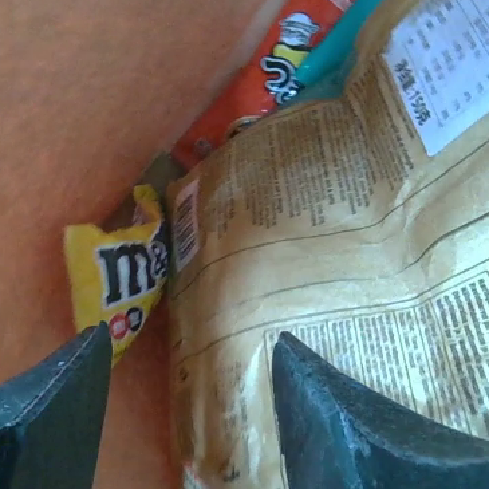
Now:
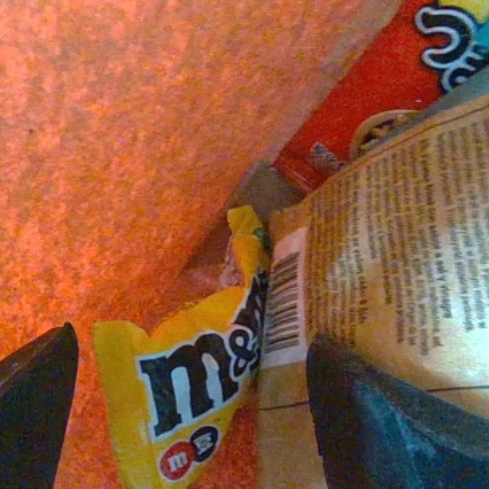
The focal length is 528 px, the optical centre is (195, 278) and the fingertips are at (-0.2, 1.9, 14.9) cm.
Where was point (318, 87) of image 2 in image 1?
[202, 101]
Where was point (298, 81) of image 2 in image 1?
[191, 95]
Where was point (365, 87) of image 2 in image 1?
[231, 102]
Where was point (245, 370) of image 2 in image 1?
[160, 273]
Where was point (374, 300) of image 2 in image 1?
[239, 208]
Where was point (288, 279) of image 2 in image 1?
[186, 211]
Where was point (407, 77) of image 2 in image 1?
[257, 95]
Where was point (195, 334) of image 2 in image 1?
[130, 240]
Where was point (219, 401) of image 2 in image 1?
[144, 288]
